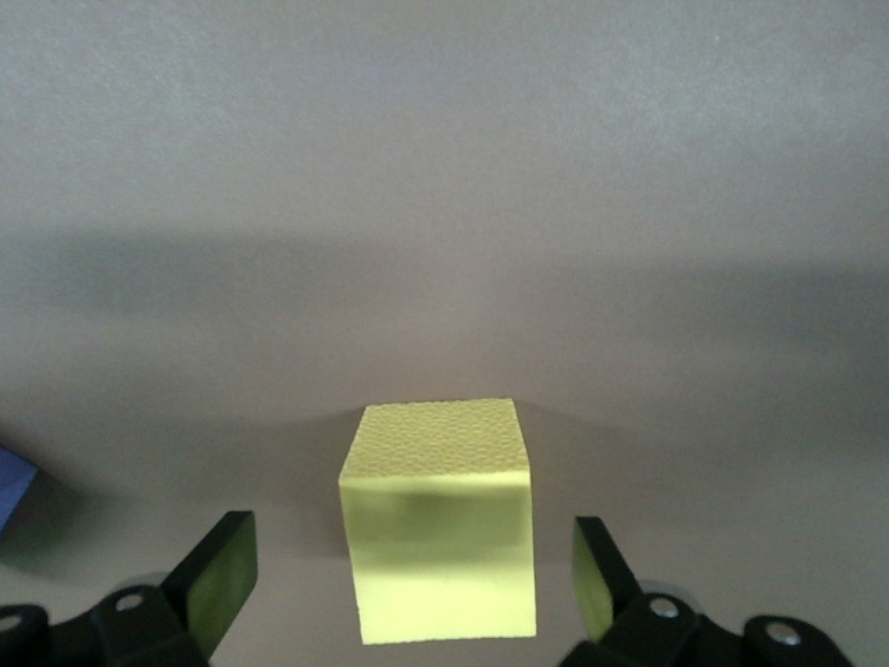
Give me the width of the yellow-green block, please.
Approx. 0.058 meters
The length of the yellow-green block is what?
Approx. 0.083 meters
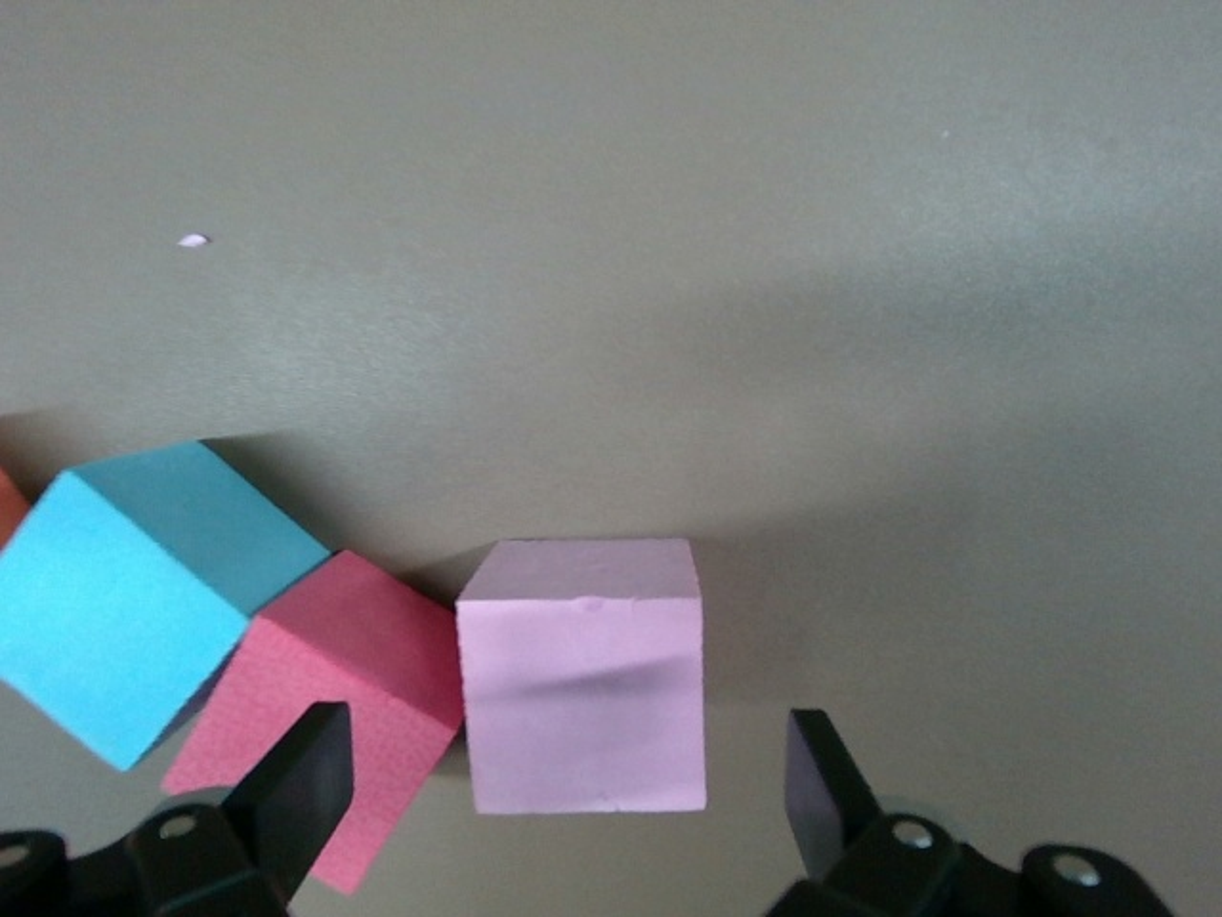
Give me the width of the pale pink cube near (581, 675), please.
Approx. 0.062 meters
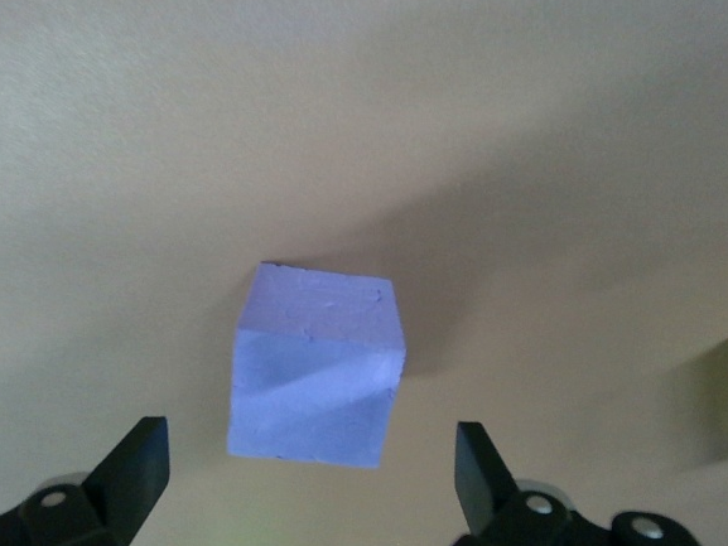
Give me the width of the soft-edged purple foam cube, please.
Approx. 0.062 meters
